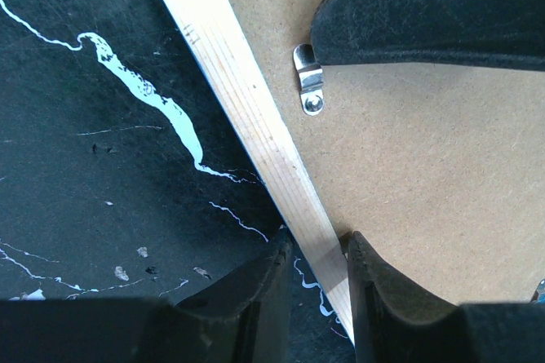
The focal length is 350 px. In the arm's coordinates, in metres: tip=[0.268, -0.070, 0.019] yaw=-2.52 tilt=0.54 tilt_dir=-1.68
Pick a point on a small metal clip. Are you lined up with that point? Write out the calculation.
Small metal clip: pixel (309, 69)
Spot straight below the gripper: (320, 235)
Error right in the picture ≈ -0.006 m
Error up in the picture ≈ 0.068 m
Picture right, in the arm's axes = (cos(yaw), sin(yaw)) = (cos(-2.52), sin(-2.52)) = (-0.813, -0.582)
Picture up, in the arm's axes = (-sin(yaw), cos(yaw)) = (0.582, -0.813)
Move = error right × picture right + error up × picture up = -0.006 × (-0.813, -0.582) + 0.068 × (0.582, -0.813) = (0.044, -0.052) m
Target = tip + move = (0.268, -0.070) + (0.044, -0.052) = (0.312, -0.122) m
Distance to move = √(0.044² + (-0.052)²) = 0.068 m
Lined up (within 0.02 m)? 0.068 ≥ 0.02, so no
